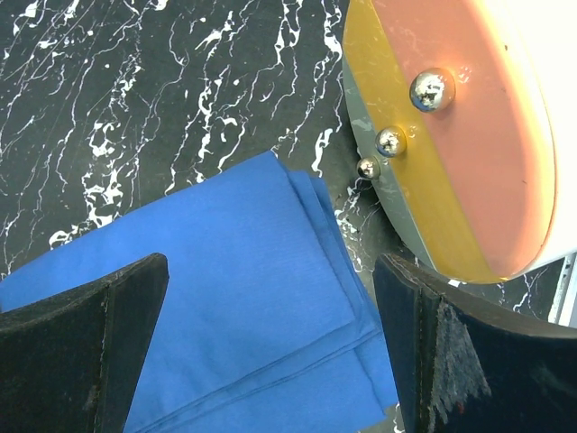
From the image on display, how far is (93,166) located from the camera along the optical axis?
1.306ft

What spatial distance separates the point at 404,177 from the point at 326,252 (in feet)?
0.305

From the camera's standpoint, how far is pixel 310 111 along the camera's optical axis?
1.327 ft

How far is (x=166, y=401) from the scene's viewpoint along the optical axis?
0.974 ft

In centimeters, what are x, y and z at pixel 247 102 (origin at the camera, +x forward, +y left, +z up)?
(40.7, 4.8, 13.5)

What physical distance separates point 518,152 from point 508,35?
0.157 ft

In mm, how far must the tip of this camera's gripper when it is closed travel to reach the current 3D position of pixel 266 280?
159

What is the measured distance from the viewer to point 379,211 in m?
0.389

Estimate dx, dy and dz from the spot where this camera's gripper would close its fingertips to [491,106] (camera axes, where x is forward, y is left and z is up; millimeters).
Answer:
(10, -100, 68)

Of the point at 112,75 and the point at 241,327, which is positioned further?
the point at 112,75

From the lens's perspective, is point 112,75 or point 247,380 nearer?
point 247,380

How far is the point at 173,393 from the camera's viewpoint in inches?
11.74

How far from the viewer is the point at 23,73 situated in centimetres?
41.5

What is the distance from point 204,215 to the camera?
0.318 meters

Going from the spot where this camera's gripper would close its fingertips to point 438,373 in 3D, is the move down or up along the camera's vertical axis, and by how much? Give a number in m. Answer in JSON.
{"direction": "down", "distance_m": 0.022}

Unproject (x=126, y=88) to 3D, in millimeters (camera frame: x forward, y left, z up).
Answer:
(411, 190, 153)

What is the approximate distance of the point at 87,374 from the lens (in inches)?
3.46

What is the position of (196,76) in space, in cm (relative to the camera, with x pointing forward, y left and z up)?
(41.2, 10.8, 16.7)

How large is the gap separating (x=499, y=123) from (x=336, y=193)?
0.238m

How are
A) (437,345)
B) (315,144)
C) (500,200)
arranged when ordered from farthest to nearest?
(315,144) → (500,200) → (437,345)

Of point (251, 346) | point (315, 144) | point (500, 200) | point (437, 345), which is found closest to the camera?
point (437, 345)

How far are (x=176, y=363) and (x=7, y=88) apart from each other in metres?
0.379

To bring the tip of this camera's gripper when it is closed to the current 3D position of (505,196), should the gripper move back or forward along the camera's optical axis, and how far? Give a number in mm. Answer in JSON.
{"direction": "forward", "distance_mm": 22}

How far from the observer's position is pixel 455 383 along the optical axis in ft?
0.261

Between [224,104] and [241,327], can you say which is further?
[224,104]

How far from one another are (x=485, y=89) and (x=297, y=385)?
0.261 m

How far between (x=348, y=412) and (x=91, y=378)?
268 millimetres
